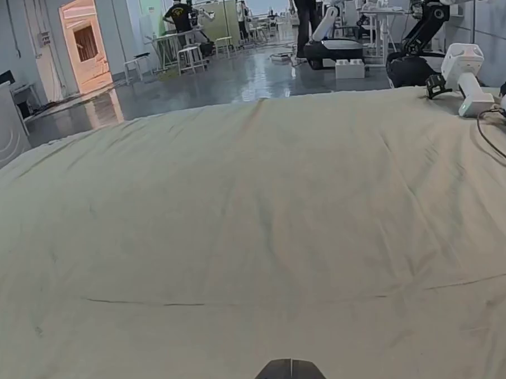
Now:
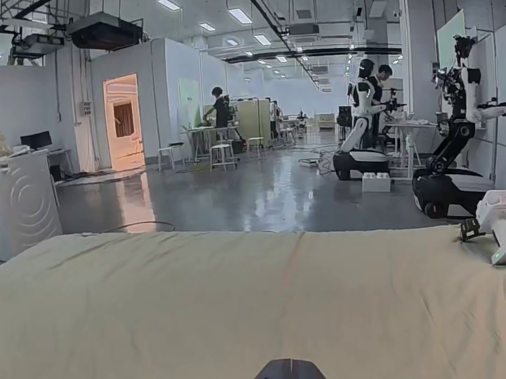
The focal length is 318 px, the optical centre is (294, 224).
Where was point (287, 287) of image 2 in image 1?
[243, 139]
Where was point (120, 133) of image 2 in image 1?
[84, 57]
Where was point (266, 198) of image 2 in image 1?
[240, 93]
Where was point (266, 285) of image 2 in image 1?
[223, 140]
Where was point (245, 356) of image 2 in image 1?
[196, 197]
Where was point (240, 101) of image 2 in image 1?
[205, 4]
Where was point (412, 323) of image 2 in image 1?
[370, 157]
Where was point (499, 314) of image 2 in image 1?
[464, 153]
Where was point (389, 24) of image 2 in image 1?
out of view
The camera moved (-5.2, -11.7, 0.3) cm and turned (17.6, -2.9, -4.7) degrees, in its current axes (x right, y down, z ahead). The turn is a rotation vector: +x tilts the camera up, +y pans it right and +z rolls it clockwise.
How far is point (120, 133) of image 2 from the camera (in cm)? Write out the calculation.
Same point in image 1: (84, 57)
Lens distortion: too large to triangulate
Depth ≈ 668.9 cm
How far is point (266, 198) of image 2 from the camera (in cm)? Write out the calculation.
Same point in image 1: (240, 93)
Lens distortion: too large to triangulate
Depth ≈ 350.2 cm
